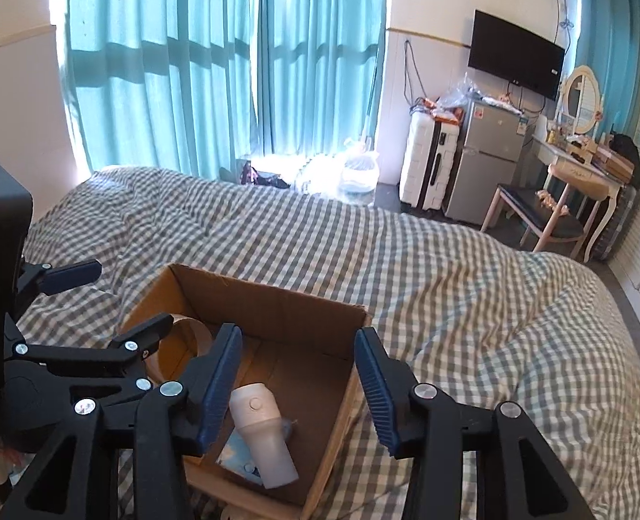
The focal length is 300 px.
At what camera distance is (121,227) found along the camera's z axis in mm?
475

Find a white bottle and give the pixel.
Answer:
[263,435]

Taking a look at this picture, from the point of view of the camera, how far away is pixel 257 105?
2036 millimetres

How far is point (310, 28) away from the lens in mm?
1669

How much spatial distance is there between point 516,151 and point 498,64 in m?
0.62

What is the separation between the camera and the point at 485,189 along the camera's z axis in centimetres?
168.2

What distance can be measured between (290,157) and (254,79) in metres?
0.69

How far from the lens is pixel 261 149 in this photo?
226.5 centimetres

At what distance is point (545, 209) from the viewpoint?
4.028ft

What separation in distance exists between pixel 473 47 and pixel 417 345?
2019 millimetres

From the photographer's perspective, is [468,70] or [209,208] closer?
[209,208]

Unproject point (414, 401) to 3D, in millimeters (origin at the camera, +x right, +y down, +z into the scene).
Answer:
(26, 38, 72)

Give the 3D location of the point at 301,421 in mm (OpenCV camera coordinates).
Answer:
(-17, 170, 283)

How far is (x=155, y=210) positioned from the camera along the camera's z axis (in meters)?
0.57

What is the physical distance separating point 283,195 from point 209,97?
1.26 metres

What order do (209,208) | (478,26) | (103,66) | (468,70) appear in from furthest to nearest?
(468,70) → (478,26) → (103,66) → (209,208)

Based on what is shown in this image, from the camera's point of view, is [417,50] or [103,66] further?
[417,50]

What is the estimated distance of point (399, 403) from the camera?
2.85 inches
